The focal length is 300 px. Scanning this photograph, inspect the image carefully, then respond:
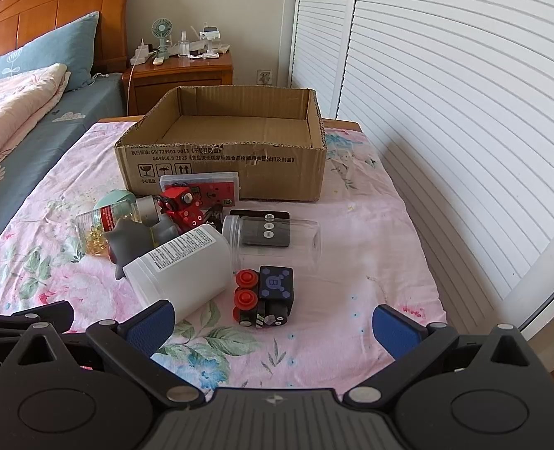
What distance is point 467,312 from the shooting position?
43.0 centimetres

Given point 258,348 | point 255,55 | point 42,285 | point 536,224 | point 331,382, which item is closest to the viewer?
point 331,382

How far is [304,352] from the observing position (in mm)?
238

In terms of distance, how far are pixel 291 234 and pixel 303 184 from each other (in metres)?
0.063

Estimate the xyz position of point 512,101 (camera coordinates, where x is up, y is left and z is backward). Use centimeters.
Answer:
(17.0, -32.0, -30.3)

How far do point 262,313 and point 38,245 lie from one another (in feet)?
0.982

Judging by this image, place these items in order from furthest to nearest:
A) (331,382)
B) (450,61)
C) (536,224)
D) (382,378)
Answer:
(450,61), (536,224), (331,382), (382,378)

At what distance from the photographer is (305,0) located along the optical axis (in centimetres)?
115.4

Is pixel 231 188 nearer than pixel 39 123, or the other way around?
pixel 231 188

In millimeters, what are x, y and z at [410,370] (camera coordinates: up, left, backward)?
(-34, -32, -63)

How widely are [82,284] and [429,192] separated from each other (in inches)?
22.27

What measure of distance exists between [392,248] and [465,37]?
14.53 inches

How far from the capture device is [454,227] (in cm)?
46.4

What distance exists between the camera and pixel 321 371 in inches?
8.83

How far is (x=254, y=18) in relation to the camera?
1.347 m

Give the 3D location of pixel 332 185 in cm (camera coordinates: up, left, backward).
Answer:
(5.3, -7.5, -41.1)

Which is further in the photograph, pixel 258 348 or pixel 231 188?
pixel 231 188

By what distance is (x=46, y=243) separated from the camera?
1.009ft

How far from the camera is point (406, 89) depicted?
0.552 meters

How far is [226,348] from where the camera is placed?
0.237m

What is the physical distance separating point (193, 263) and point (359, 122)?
2.269 feet

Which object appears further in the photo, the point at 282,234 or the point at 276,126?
the point at 276,126

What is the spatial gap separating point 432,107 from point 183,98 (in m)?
0.457
